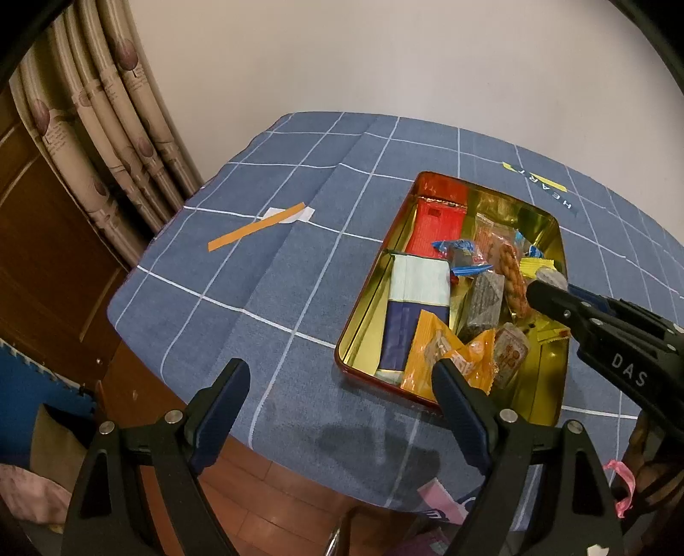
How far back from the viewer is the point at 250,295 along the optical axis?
26.3cm

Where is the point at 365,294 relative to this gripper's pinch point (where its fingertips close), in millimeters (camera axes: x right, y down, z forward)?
(19, -32, 71)

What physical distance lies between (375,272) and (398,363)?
74mm

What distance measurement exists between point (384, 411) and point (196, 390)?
0.567 feet

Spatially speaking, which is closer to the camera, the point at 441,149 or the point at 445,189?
the point at 445,189

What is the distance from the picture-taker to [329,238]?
0.289 metres

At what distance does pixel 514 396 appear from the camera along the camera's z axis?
179 millimetres

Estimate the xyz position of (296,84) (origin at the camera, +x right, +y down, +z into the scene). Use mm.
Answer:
(-102, -475, 462)

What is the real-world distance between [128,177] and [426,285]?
0.912 meters

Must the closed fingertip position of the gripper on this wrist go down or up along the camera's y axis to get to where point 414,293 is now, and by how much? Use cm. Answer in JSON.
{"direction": "up", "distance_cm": 3.3}

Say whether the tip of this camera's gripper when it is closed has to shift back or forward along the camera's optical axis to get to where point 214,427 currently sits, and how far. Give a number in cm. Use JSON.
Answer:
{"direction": "back", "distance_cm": 6.0}

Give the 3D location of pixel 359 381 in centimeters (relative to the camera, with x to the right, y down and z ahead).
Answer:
(1.5, 7.3, 20.3)

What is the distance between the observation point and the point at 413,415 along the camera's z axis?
0.187m

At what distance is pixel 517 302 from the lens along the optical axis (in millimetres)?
196

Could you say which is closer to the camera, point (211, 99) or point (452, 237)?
point (452, 237)

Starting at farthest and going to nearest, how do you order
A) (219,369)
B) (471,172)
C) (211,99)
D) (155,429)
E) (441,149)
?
(211,99), (441,149), (471,172), (219,369), (155,429)

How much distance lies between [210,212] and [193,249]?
72mm

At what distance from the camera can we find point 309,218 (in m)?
0.303

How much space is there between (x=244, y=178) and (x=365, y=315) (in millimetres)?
318

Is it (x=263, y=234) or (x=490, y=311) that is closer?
(x=490, y=311)

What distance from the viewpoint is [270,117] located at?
1.851 ft

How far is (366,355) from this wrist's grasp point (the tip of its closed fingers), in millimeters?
89

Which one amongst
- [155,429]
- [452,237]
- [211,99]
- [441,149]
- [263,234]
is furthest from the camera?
[211,99]

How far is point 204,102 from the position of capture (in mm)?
557

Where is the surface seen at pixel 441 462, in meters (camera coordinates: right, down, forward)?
(0.078, 0.133, 0.163)

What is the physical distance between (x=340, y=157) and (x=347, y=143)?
0.050 meters

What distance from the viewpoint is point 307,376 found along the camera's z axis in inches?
8.41
